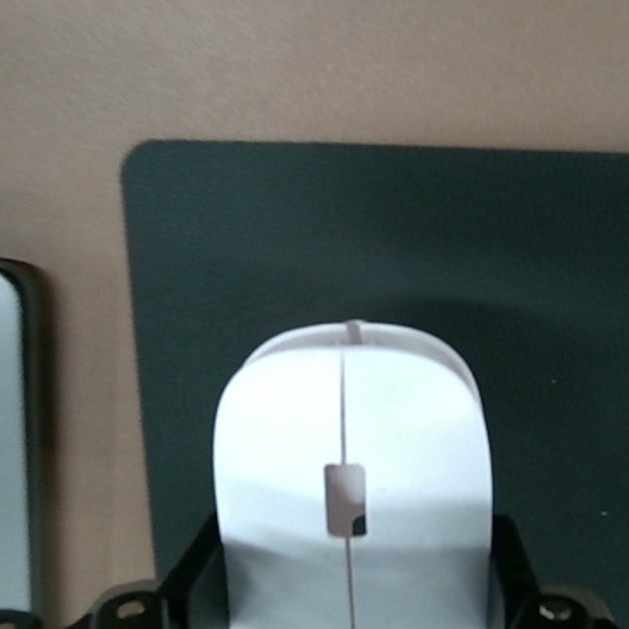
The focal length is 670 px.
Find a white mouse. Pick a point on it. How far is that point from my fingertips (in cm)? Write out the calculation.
Where the fingertips would meet: at (359, 570), depth ≈ 16.4 cm
White mouse: at (352, 466), depth ≈ 13.0 cm
Forward = object depth - fingertip depth = 13.0 - 16.4 = -3.4 cm
Right of the fingertips ≈ 0.1 cm
Down from the fingertips ≈ -3.3 cm
Total distance = √(forward² + right² + down²) = √((-3.4)² + 0.1² + (-3.3)²) = 4.7 cm
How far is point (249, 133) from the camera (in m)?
0.183
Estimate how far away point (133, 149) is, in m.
0.185
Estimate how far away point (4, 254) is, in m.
0.196
